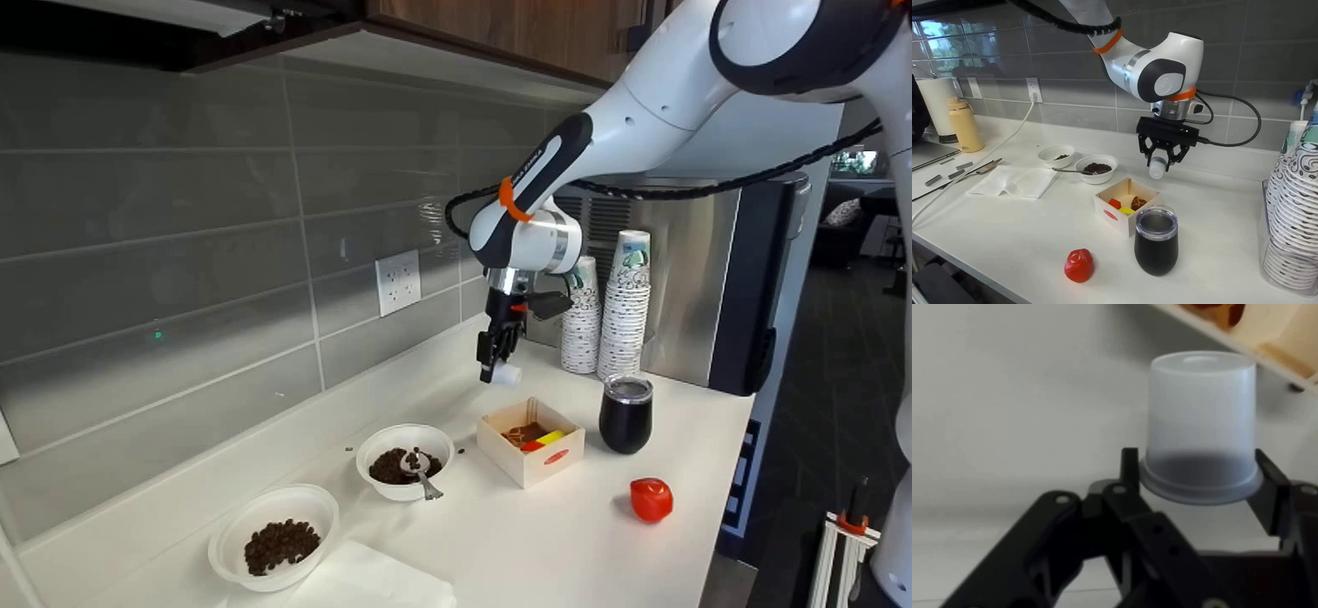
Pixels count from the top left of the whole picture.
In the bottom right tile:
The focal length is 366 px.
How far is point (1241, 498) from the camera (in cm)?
14.0
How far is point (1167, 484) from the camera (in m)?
0.145
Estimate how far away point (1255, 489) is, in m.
0.144
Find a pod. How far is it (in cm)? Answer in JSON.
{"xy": [1202, 408], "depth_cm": 13.7}
